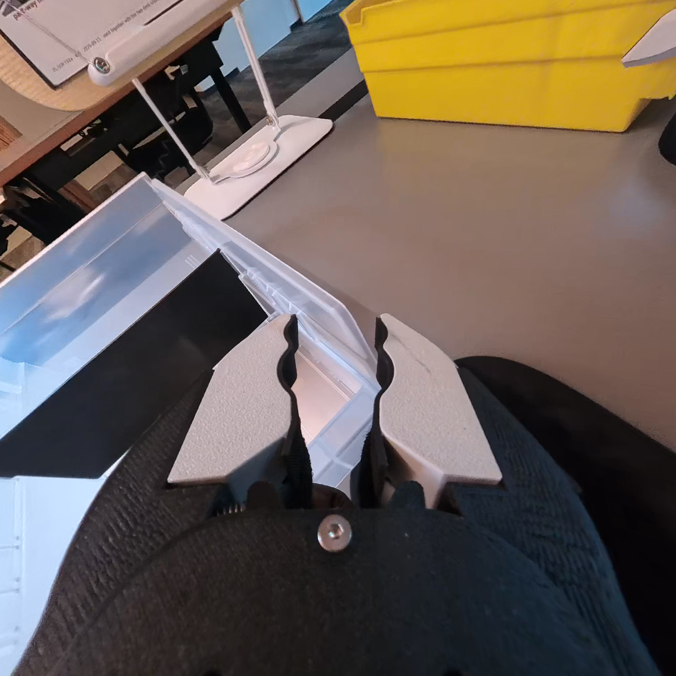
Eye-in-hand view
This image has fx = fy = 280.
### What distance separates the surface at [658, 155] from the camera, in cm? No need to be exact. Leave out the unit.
20

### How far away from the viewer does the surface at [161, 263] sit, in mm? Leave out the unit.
326

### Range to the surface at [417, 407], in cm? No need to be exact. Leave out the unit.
8

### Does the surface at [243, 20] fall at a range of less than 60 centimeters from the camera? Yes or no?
yes

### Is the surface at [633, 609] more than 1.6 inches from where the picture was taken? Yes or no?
yes

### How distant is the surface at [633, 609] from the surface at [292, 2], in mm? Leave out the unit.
5662

